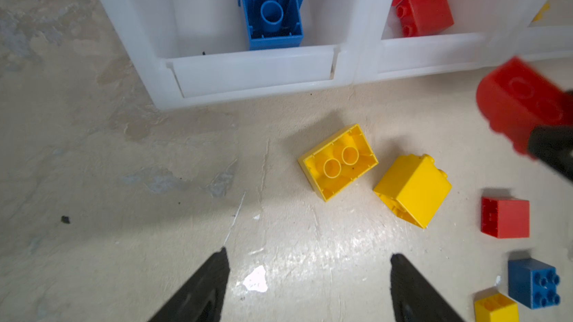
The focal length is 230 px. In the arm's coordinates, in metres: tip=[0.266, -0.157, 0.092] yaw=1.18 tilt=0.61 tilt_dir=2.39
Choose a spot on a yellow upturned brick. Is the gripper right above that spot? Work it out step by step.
Yellow upturned brick: at (337, 161)
Where the gripper would land: (282, 220)
Error right in the image ≈ 0.036 m
Error up in the image ≈ 0.041 m
Image right, in the arm's axes = (cos(yaw), sin(yaw)) = (cos(1.18), sin(1.18)) = (0.381, 0.925)
Image up, in the arm's axes = (-sin(yaw), cos(yaw)) = (-0.925, 0.381)
Move = error right × image right + error up × image up = 0.036 × (0.381, 0.925) + 0.041 × (-0.925, 0.381) = (-0.024, 0.049) m
Target = tip + move = (0.266, -0.157) + (-0.024, 0.049) = (0.242, -0.108) m
Length of the move = √((-0.024)² + 0.049²) = 0.055 m
Lined up (within 0.02 m)? 0.055 ≥ 0.02, so no
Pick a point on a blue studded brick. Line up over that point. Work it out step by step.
Blue studded brick: at (534, 282)
Where the gripper would land: (282, 220)
Error right in the image ≈ 0.222 m
Error up in the image ≈ -0.061 m
Image right, in the arm's axes = (cos(yaw), sin(yaw)) = (cos(1.18), sin(1.18)) = (0.381, 0.925)
Image up, in the arm's axes = (-sin(yaw), cos(yaw)) = (-0.925, 0.381)
Move = error right × image right + error up × image up = 0.222 × (0.381, 0.925) + (-0.061) × (-0.925, 0.381) = (0.141, 0.182) m
Target = tip + move = (0.266, -0.157) + (0.141, 0.182) = (0.407, 0.025) m
Length of the move = √(0.141² + 0.182²) = 0.230 m
Lined up to begin with (within 0.02 m)? 0.230 ≥ 0.02, so no
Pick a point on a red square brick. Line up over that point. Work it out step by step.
Red square brick: at (505, 218)
Where the gripper would land: (282, 220)
Error right in the image ≈ 0.198 m
Error up in the image ≈ -0.008 m
Image right, in the arm's axes = (cos(yaw), sin(yaw)) = (cos(1.18), sin(1.18)) = (0.381, 0.925)
Image up, in the arm's axes = (-sin(yaw), cos(yaw)) = (-0.925, 0.381)
Move = error right × image right + error up × image up = 0.198 × (0.381, 0.925) + (-0.008) × (-0.925, 0.381) = (0.083, 0.180) m
Target = tip + move = (0.266, -0.157) + (0.083, 0.180) = (0.349, 0.023) m
Length of the move = √(0.083² + 0.180²) = 0.198 m
Lined up to begin with (within 0.02 m)? 0.198 ≥ 0.02, so no
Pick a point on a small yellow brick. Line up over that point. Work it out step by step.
Small yellow brick: at (496, 314)
Where the gripper would land: (282, 220)
Error right in the image ≈ 0.182 m
Error up in the image ≈ -0.082 m
Image right, in the arm's axes = (cos(yaw), sin(yaw)) = (cos(1.18), sin(1.18)) = (0.381, 0.925)
Image up, in the arm's axes = (-sin(yaw), cos(yaw)) = (-0.925, 0.381)
Move = error right × image right + error up × image up = 0.182 × (0.381, 0.925) + (-0.082) × (-0.925, 0.381) = (0.145, 0.137) m
Target = tip + move = (0.266, -0.157) + (0.145, 0.137) = (0.411, -0.020) m
Length of the move = √(0.145² + 0.137²) = 0.199 m
Lined up to begin with (within 0.02 m)? 0.199 ≥ 0.02, so no
